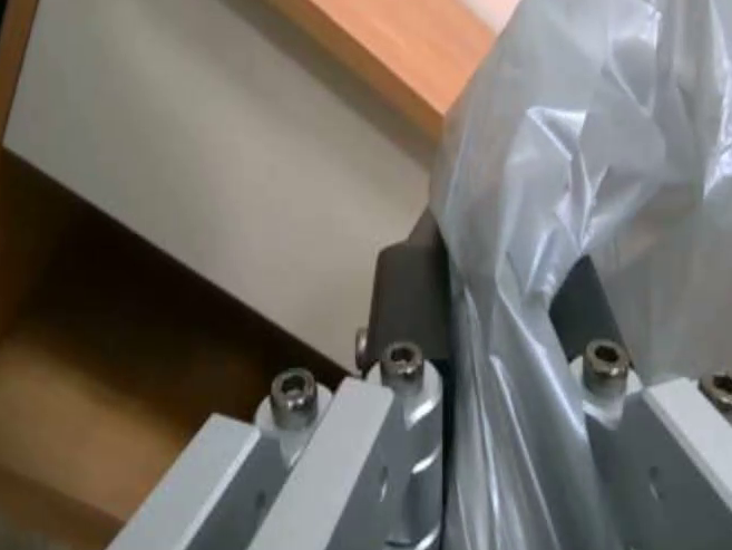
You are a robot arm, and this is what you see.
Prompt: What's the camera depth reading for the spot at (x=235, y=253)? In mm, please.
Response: Roughly 348 mm.

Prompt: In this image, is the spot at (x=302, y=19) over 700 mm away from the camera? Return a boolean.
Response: false

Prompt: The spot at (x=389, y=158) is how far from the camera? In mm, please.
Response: The camera is 314 mm from the spot at (x=389, y=158).

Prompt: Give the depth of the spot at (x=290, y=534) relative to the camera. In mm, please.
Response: Looks like 70 mm.

